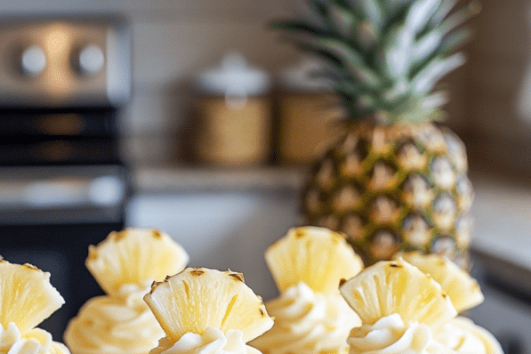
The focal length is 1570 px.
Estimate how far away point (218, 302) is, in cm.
59.2
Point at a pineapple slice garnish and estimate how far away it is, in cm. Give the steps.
Location: (207, 303)
Edge pixels: (144, 297), (267, 312)
Apparent size = √((267 - 144)² + (312 - 297)²) = 124 px
True size ≈ 4.7 cm
Distance = focal length · true size / apparent size = 1570 · 4.7 / 124 = 59.5 cm
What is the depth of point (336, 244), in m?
0.727
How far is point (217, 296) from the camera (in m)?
0.588
